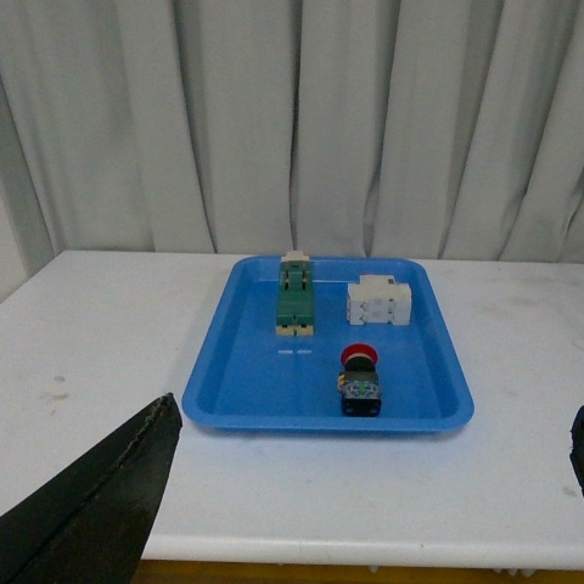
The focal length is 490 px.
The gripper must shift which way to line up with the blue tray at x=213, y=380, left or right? Left.
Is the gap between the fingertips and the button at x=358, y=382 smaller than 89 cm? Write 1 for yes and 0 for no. 1
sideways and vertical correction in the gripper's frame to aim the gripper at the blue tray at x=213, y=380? Left: 11.8 cm, down: 24.0 cm.
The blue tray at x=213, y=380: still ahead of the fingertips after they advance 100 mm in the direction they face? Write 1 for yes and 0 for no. 1
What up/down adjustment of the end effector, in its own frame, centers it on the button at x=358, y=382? Down: 22.6 cm.
